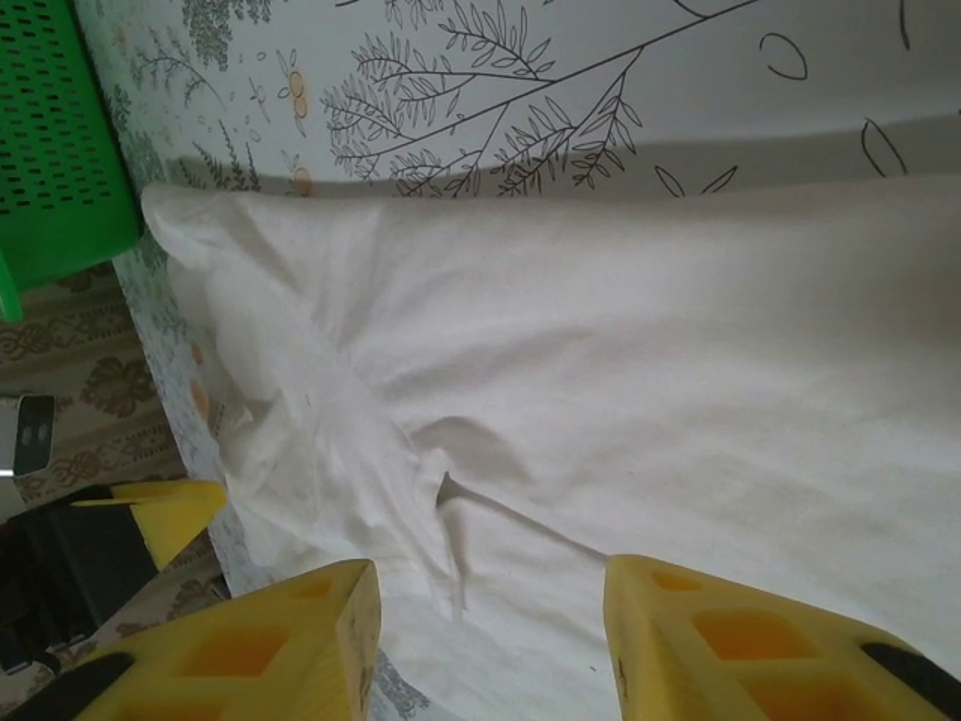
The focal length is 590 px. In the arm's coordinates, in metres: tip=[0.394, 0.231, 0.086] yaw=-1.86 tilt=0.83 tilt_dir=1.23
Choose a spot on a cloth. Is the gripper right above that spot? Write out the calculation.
Cloth: at (706, 383)
Where the gripper would land: (710, 430)
Offset right in the image ≈ -0.002 m
Offset up in the image ≈ 0.012 m
Image right, in the arm's axes = (cos(yaw), sin(yaw)) = (cos(-1.86), sin(-1.86)) = (-0.285, -0.958)
Image up, in the arm's axes = (-sin(yaw), cos(yaw)) = (0.958, -0.285)
Move = offset right × image right + offset up × image up = -0.002 × (-0.285, -0.958) + 0.012 × (0.958, -0.285) = (0.012, -0.002) m
New position = tip + move = (0.394, 0.231) + (0.012, -0.002) = (0.406, 0.229) m
Distance to move = √(0.012² + (-0.002)²) = 0.012 m
Lined up (within 0.02 m)? 0.012 < 0.02, so yes
